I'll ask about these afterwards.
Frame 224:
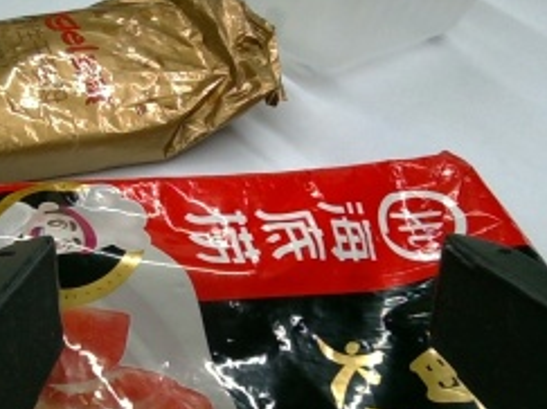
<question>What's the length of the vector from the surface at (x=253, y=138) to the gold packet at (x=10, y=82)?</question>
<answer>9.5 cm.</answer>
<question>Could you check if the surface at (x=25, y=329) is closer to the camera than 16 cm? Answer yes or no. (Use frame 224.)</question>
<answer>Yes.</answer>
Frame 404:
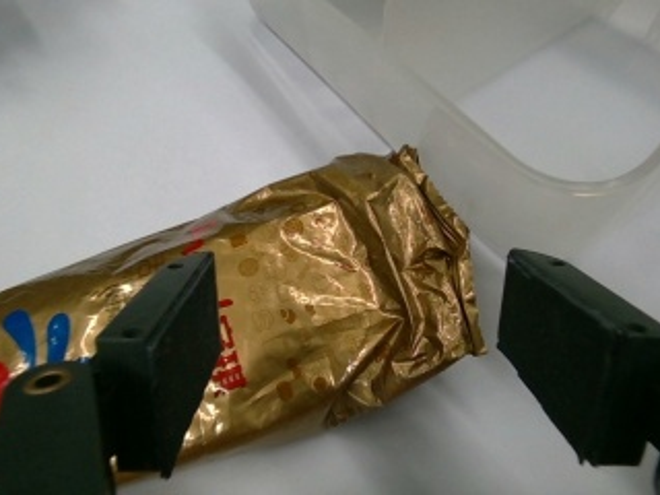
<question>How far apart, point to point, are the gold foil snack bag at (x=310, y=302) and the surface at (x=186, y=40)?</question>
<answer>19.0 cm.</answer>
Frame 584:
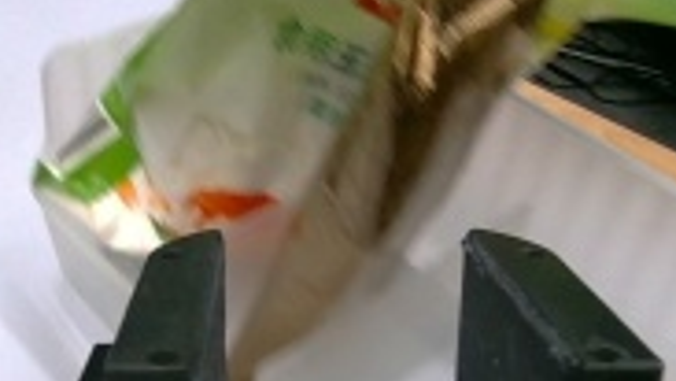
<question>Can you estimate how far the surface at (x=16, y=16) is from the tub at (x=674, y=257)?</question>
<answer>39.8 cm.</answer>
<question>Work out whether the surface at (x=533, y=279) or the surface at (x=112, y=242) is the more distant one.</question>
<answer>The surface at (x=112, y=242).</answer>
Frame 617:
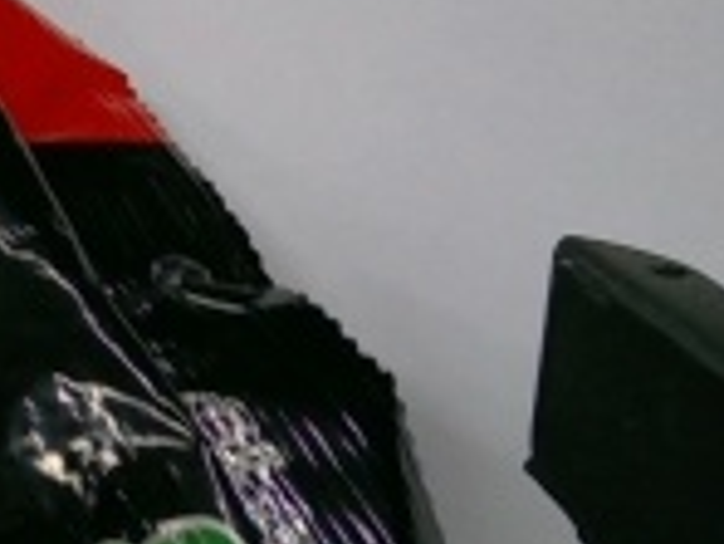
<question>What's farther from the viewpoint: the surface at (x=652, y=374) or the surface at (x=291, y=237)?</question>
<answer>The surface at (x=291, y=237).</answer>
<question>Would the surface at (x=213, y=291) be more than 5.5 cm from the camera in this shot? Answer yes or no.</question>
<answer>Yes.</answer>
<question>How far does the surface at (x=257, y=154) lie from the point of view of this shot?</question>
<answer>17.5 cm.</answer>
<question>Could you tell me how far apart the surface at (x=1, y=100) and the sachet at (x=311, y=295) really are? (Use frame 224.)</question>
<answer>11.4 cm.</answer>
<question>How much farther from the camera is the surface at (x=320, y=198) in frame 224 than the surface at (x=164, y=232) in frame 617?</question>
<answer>2.1 cm.</answer>
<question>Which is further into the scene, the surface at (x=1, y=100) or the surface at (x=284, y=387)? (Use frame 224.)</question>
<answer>The surface at (x=1, y=100).</answer>
